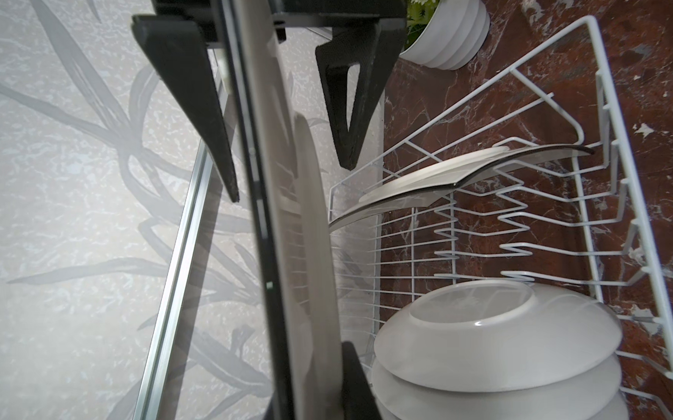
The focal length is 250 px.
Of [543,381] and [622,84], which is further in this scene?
[622,84]

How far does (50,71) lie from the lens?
0.404 m

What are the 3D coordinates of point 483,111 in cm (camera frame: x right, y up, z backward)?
(22.5, 14.1, -40.2)

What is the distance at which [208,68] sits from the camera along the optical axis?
0.307 feet

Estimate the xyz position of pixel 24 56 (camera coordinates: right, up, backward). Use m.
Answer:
(-0.509, 0.235, -0.392)

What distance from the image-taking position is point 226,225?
1.575 feet

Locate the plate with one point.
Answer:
(289,219)

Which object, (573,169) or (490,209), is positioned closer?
(573,169)

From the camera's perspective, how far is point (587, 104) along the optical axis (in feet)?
0.947

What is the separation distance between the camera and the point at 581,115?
0.291 meters

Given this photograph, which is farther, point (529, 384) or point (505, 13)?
point (505, 13)

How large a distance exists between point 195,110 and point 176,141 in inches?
17.90

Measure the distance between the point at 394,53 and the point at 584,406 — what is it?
8.71 inches

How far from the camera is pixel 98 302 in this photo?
0.372 meters

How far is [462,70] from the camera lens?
45.7cm

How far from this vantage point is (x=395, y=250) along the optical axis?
0.525 metres

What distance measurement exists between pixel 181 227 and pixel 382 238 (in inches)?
15.47

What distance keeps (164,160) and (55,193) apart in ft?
0.511
